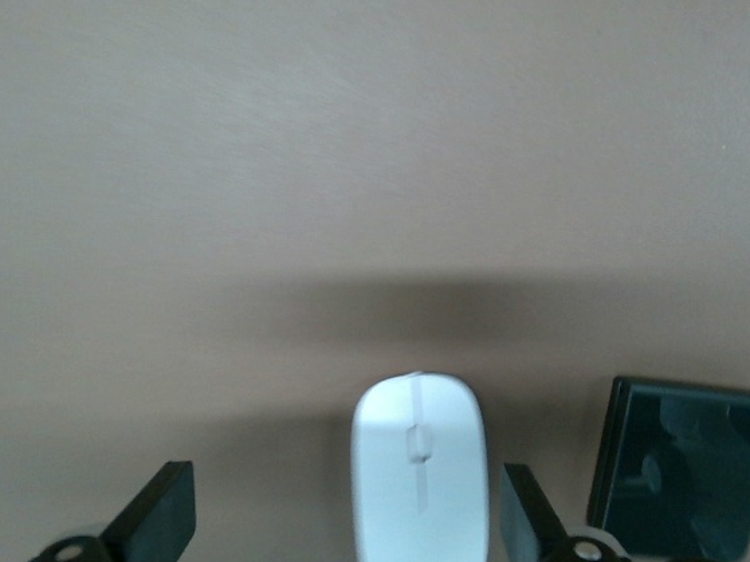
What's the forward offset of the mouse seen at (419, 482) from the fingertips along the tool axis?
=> 2.4in
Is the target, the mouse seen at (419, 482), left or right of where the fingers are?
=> right
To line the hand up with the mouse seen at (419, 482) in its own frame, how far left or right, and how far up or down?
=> right 1.1in, down 1.3in
